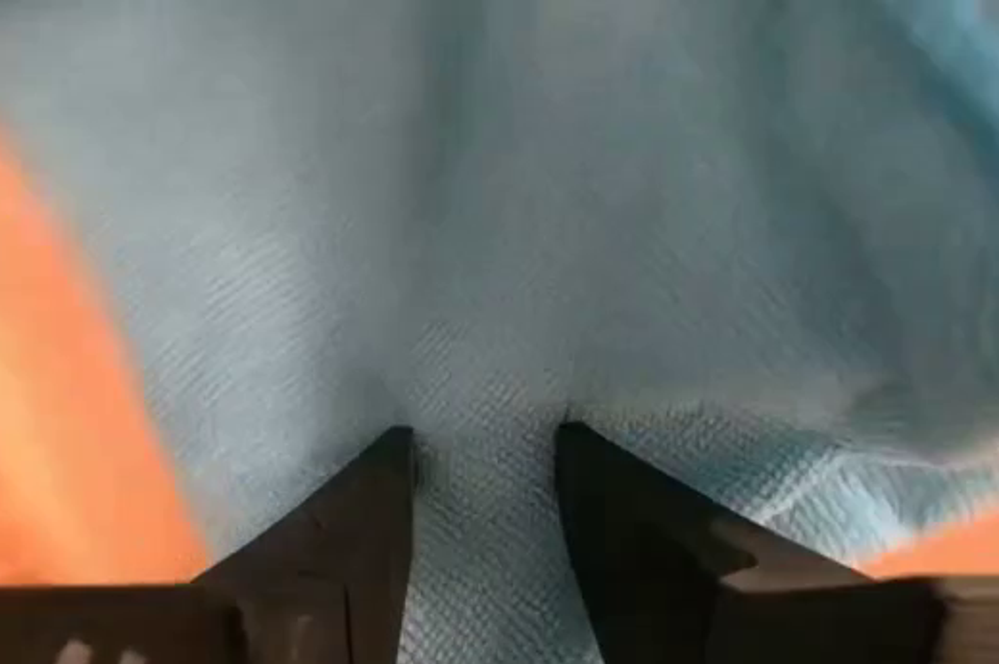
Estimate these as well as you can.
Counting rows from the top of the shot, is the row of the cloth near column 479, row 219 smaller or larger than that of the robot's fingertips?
smaller

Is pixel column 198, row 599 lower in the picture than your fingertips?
yes

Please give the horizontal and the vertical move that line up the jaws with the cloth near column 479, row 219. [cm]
0.1 to the left, 3.8 up

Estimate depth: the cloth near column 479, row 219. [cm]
11.0

